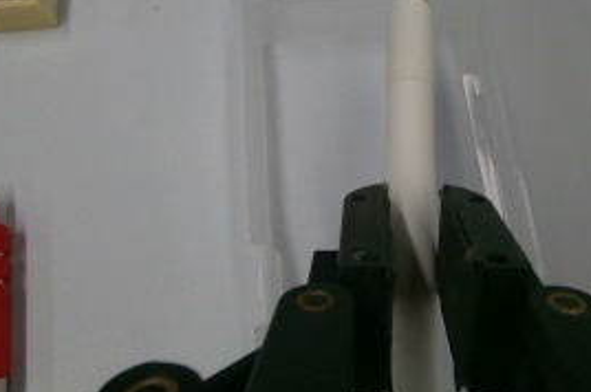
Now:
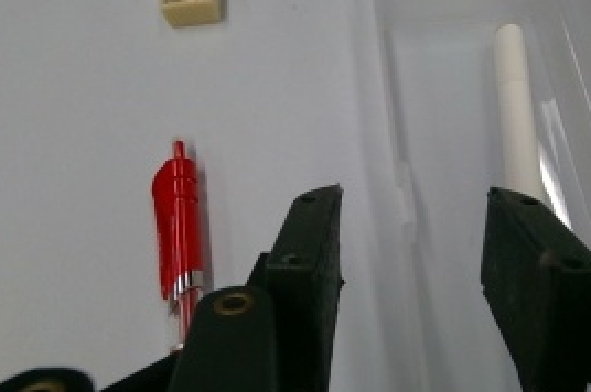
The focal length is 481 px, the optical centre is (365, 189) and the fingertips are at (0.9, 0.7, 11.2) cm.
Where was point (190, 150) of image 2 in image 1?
[4, 207]
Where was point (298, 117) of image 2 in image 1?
[148, 159]
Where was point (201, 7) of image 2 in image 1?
[24, 9]
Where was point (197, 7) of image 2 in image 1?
[18, 9]
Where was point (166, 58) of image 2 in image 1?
out of view
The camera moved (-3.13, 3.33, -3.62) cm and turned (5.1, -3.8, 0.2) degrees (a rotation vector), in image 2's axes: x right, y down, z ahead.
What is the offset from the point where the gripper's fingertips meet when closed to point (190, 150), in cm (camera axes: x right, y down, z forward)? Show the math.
In image 1: (4, 207)
Lens distortion: small
Corrected for the turn = (4, 207) rotated by (-5.1, 3.8, -0.2) degrees = (49, 249)
Shift in x = 49 - 190 = -141 px
Pixels from centre = 49 - 365 = -316 px
Depth = (focal length * move right - pixels from centre * move ahead) / shift = (481 * (-3.13) - (-316) * (-3.62)) / (-141) = (-1505.53 - 1143.92) / (-141) = -2649.45 / (-141) = 18.8 cm
Right of the camera = (x - centre x) * depth / focal length = (190 - 365) * 18.8 / 481 = -6.8 cm
Down from the camera = (y - centre y) * depth / focal length = (150 - 189) * 18.8 / 481 = -1.5 cm
From the fingertips = (right, down, depth) - fingertips = (-6.8, -1.5, 18.8) - (0.9, 0.7, 11.2) = (-7.7, -2.2, 7.6) cm
Would the fingertips close on that exact spot? no
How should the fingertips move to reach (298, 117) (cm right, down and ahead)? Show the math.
In image 1: (148, 159)
Lens distortion: small
Corrected for the turn = (148, 159) rotated by (-5.1, 3.8, -0.2) degrees = (186, 203)
Shift in x = 186 - 298 = -112 px
Pixels from centre = 186 - 365 = -179 px
Depth = (focal length * move right - pixels from centre * move ahead) / shift = (481 * (-3.13) - (-179) * (-3.62)) / (-112) = (-1505.53 - 647.98) / (-112) = -2153.51 / (-112) = 19.2 cm
Right of the camera = (x - centre x) * depth / focal length = (298 - 365) * 19.2 / 481 = -2.7 cm
Down from the camera = (y - centre y) * depth / focal length = (117 - 189) * 19.2 / 481 = -2.9 cm
From the fingertips = (right, down, depth) - fingertips = (-2.7, -2.9, 19.2) - (0.9, 0.7, 11.2) = (-3.6, -3.6, 8.0) cm
Would the fingertips close on that exact spot? no
